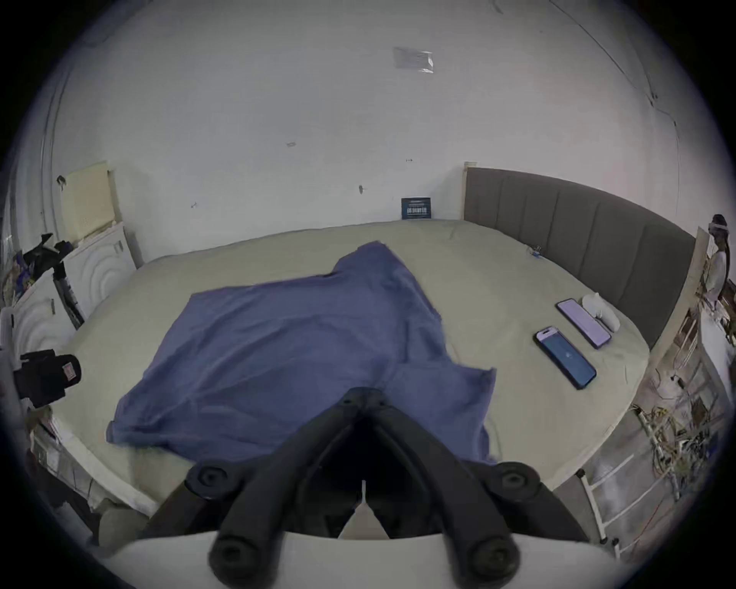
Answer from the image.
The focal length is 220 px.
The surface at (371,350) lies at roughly 34.3 centimeters from the camera.
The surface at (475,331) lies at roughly 37.1 centimeters from the camera.
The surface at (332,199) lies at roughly 106.7 centimeters from the camera.
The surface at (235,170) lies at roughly 88.9 centimeters from the camera.
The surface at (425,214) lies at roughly 118.1 centimeters from the camera.
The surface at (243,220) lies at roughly 102.9 centimeters from the camera.
